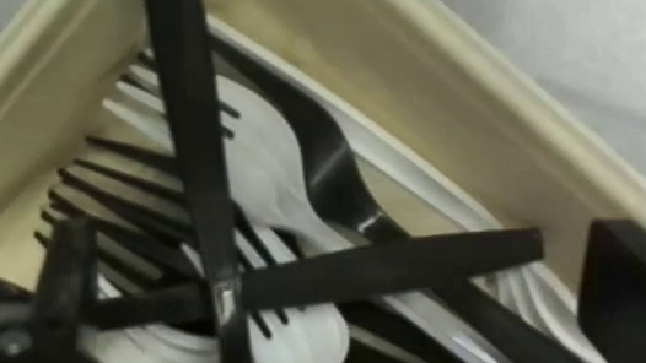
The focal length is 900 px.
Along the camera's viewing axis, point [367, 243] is 22.0 centimetres out.
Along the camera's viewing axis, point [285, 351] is 21.5 centimetres out.
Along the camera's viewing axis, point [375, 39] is 20.5 centimetres out.
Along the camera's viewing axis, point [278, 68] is 21.9 centimetres out.
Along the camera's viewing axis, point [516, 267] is 22.6 centimetres out.
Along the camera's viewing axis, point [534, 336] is 22.6 centimetres out.
